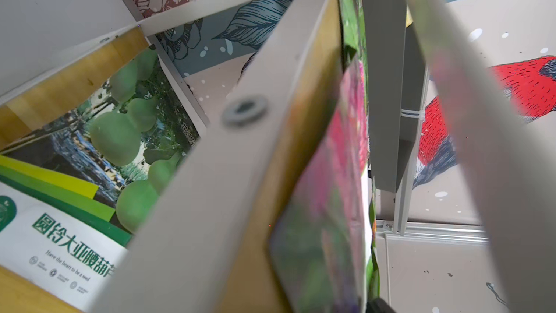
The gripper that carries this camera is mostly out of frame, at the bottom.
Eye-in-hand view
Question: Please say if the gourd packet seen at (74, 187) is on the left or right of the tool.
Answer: Left

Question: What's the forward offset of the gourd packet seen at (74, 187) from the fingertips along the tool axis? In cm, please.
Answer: Around 7.8 cm

